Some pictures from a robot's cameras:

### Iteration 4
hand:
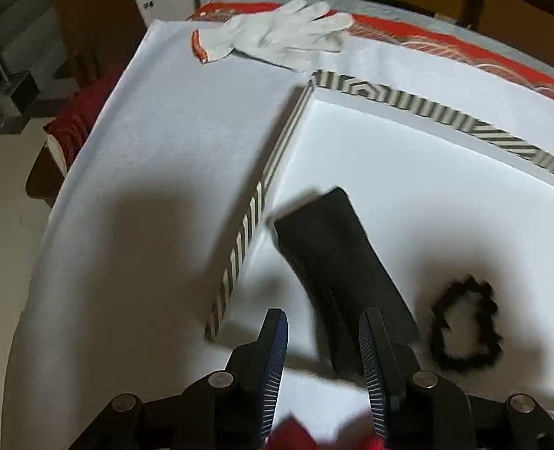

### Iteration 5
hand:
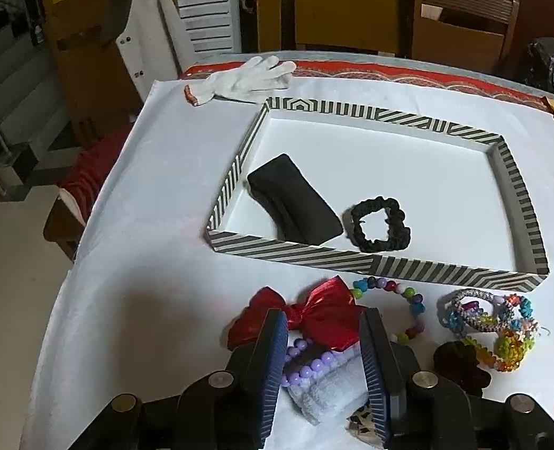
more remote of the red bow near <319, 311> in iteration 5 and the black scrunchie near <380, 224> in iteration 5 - the black scrunchie
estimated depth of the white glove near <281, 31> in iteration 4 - 324 millimetres
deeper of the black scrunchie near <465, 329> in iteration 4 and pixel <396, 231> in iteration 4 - pixel <396, 231> in iteration 4
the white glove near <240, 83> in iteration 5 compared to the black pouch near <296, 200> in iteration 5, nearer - the black pouch
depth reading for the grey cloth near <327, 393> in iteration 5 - 188 millimetres
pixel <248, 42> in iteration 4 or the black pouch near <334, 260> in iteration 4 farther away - pixel <248, 42> in iteration 4
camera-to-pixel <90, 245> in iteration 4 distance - 220 millimetres
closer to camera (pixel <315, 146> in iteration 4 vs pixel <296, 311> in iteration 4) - pixel <296, 311> in iteration 4
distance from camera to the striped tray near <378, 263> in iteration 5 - 262 millimetres
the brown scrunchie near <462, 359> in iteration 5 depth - 210 millimetres
